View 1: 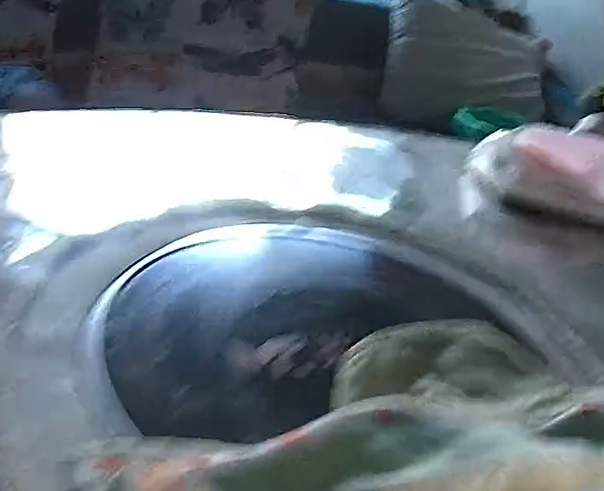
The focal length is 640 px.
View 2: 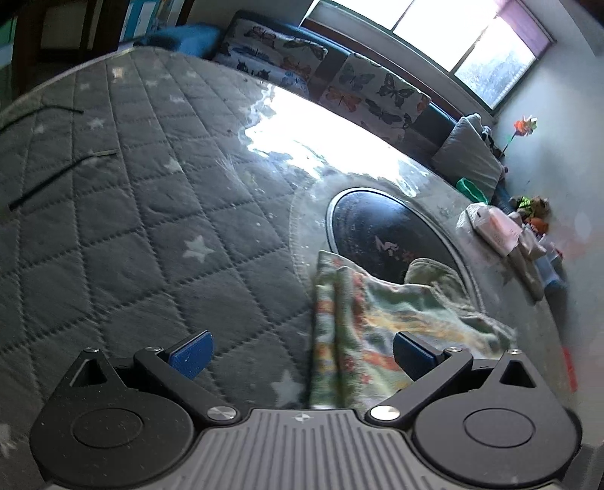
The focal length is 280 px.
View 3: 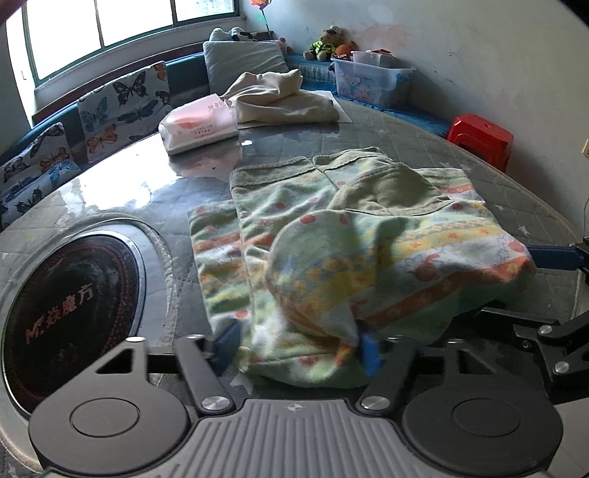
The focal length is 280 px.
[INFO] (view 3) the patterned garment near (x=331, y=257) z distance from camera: 15.3 cm
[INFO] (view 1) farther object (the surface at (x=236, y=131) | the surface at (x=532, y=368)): The surface at (x=236, y=131)
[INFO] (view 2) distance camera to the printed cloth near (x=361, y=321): 21.4 cm
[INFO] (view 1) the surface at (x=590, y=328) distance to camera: 36.9 cm
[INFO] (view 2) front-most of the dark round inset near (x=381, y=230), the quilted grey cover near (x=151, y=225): The quilted grey cover
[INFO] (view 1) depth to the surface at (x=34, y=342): 25.2 cm
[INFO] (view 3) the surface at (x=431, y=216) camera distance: 19.3 cm
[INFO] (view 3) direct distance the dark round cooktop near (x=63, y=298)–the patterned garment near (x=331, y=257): 28.6 cm
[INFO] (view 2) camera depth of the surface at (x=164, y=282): 17.3 cm
